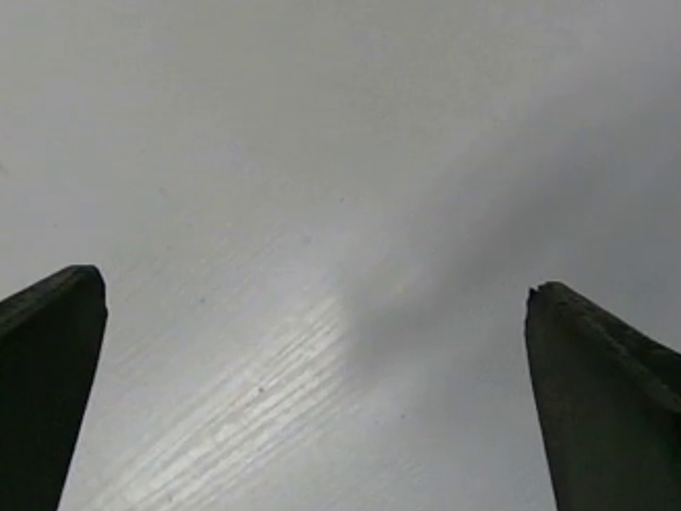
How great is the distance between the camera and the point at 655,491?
0.090 m

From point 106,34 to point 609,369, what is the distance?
341mm

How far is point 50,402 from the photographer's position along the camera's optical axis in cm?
12.9

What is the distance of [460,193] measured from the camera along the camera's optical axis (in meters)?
0.362

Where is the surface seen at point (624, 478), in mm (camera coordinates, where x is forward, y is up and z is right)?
(100, -27, 34)

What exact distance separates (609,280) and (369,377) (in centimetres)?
11.3

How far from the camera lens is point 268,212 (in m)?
0.373

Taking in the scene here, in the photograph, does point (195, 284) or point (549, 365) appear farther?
point (195, 284)

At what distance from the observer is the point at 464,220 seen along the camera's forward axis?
14.23 inches

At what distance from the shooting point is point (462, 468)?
0.358 meters

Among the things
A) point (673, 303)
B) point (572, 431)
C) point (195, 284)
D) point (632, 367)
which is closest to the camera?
point (632, 367)

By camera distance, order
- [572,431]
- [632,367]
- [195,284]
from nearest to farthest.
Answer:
[632,367]
[572,431]
[195,284]

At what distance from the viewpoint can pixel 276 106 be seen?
0.374 metres

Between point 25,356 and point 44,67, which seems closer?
point 25,356

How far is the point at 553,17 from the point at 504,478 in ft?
0.671

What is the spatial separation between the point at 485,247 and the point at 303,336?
9.0cm

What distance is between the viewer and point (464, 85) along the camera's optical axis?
0.364 meters

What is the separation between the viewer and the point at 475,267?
1.181 feet

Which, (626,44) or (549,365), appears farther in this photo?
(626,44)

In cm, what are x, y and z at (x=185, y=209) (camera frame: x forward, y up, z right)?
(37.8, 2.1, -7.2)

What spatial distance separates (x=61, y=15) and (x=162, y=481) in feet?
0.743

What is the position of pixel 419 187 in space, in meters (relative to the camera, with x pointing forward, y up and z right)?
(0.365, 0.031, 0.035)

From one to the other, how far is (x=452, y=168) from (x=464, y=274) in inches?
1.86
